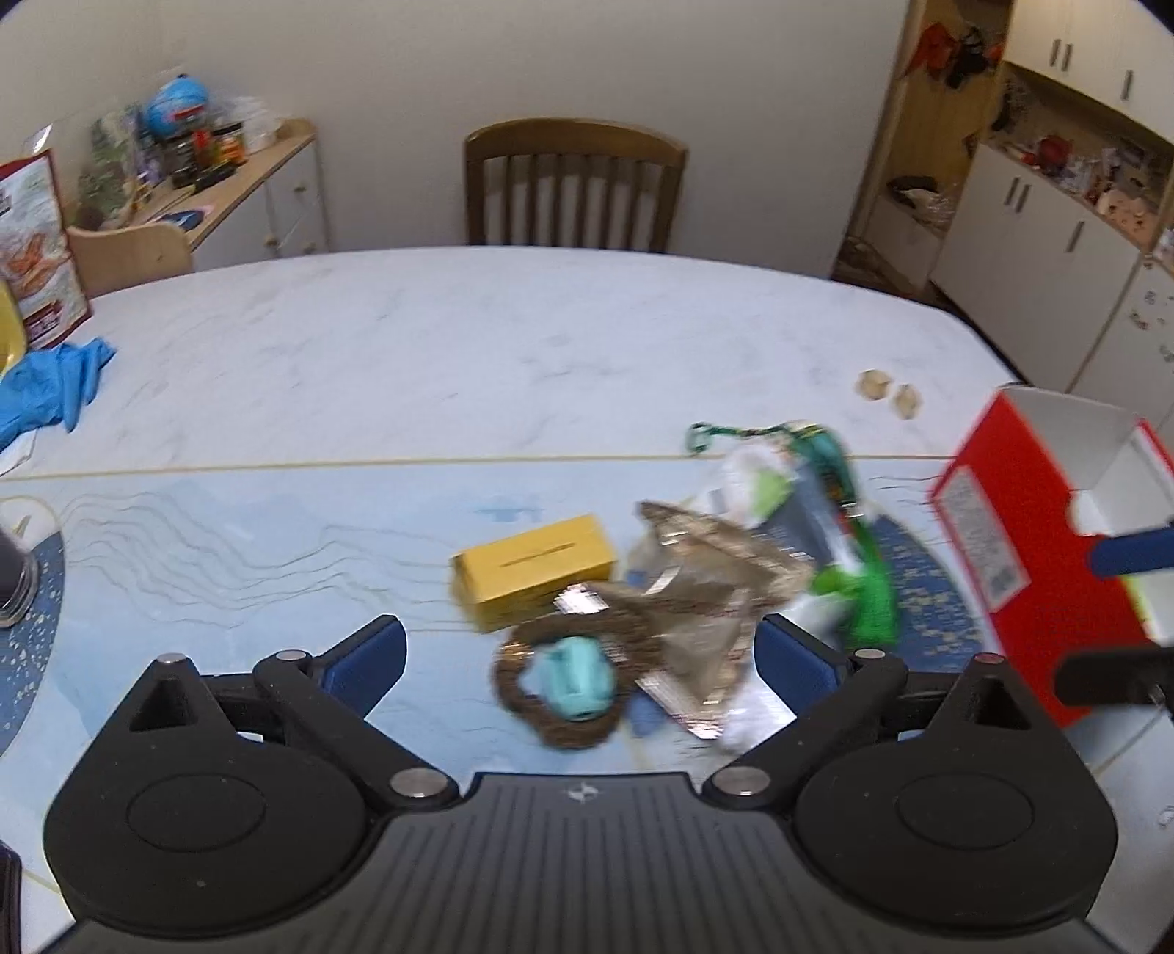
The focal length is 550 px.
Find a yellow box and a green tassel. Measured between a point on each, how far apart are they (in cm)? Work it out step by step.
Yellow box: pixel (535, 563), depth ≈ 25.2 cm
Green tassel: pixel (868, 596), depth ≈ 24.3 cm
Difference in the image plane ≈ 16.5 cm
Depth difference = 25.2 - 24.3 = 0.9 cm
Distance = √(difference in the image plane² + depth difference²) = √(16.5² + 0.9²) = 16.5 cm
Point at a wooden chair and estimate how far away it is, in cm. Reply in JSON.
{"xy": [585, 189], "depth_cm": 102.4}
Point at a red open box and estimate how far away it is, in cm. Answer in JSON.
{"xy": [1043, 515], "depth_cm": 23.9}
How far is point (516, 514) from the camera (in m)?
0.309
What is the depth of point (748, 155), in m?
1.032
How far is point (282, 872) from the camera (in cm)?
4.0
